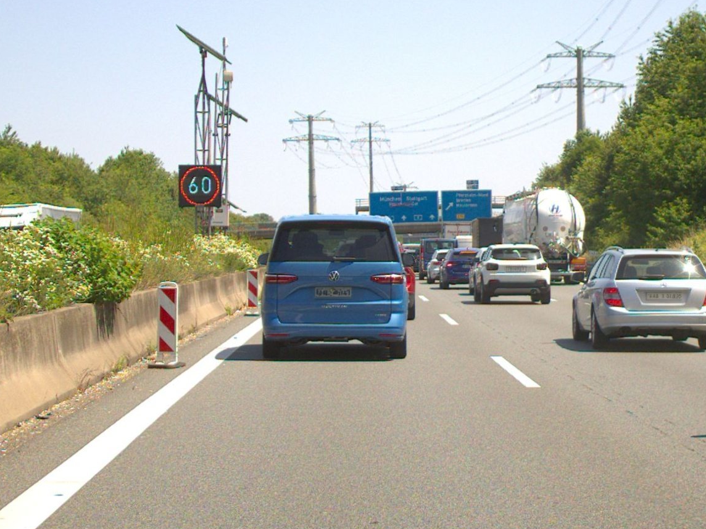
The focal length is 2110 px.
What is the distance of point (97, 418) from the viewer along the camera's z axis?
58.2ft

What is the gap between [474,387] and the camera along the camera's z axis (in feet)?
71.4

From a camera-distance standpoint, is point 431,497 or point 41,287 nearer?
point 431,497

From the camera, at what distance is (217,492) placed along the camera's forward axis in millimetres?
12691

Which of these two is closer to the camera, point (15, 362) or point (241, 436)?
point (241, 436)

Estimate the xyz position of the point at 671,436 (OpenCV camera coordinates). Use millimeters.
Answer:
(2481, 1336, 16434)

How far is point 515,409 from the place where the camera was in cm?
1885

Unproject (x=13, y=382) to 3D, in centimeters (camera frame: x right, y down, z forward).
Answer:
(-273, 95, 1708)

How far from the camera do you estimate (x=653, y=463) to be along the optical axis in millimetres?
14341

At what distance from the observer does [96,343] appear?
72.3 ft

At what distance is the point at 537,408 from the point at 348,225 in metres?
8.13

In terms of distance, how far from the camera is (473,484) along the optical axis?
13.1 meters

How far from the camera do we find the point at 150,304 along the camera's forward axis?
27788mm

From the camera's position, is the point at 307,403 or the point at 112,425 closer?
the point at 112,425

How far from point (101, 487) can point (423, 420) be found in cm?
536

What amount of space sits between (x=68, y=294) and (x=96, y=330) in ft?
4.93

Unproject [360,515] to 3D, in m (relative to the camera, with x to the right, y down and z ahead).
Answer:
(0.04, 1.37, 11.59)

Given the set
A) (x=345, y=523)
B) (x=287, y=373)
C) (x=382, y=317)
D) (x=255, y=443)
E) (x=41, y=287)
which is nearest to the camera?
(x=345, y=523)

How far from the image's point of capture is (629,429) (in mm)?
17004

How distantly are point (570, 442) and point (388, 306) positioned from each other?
11.0 m

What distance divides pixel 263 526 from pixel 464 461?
3.54 m

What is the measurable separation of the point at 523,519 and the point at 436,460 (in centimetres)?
311

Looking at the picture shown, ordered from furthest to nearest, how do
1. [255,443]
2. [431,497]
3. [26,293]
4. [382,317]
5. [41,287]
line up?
[382,317], [41,287], [26,293], [255,443], [431,497]
